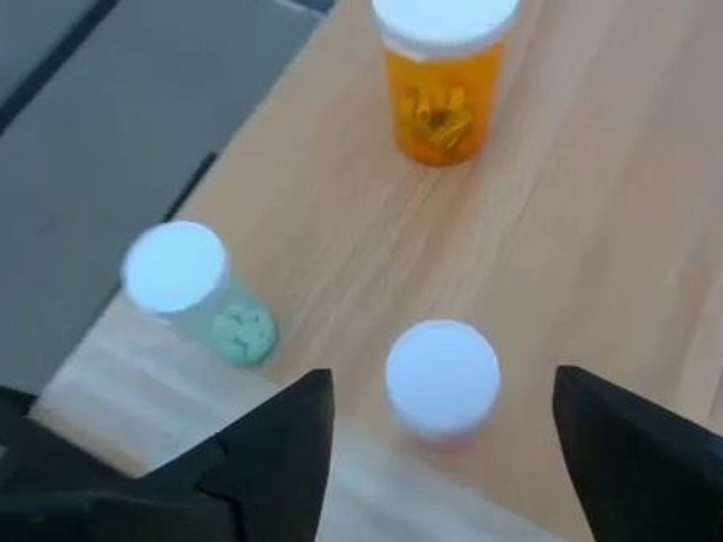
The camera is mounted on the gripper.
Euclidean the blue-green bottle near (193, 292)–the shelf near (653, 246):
6.2 in
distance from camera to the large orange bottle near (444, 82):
6.7 in
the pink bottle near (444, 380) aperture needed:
1.0 in
